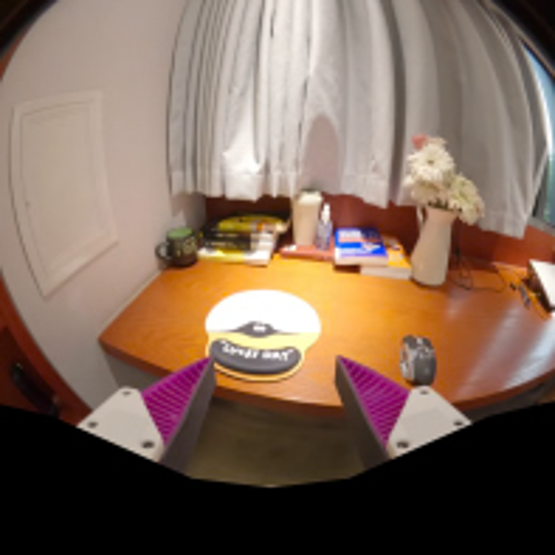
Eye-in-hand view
Input: From where this photo was taken, how far away is the surface at (190, 257) in millimetres?
Output: The range from the camera to the surface at (190, 257) is 677 mm.
Input: i need the depth for the surface at (398, 133)
Report lengths in millimetres.
Output: The picture puts the surface at (398, 133) at a depth of 536 mm.
Input: Need depth of the surface at (376, 257) from the camera. Report lengths in millimetres.
Output: Along the camera's viewing axis, the surface at (376, 257) is 620 mm out.
Input: From where this photo was taken, how far away is the surface at (356, 271) in millimetres?
Output: Measured from the camera, the surface at (356, 271) is 668 mm away.
Input: Of the surface at (229, 167) and the surface at (88, 269), which lies nearer to the camera?
Output: Comparing the surface at (229, 167) and the surface at (88, 269), the smaller distance from the camera belongs to the surface at (88, 269).
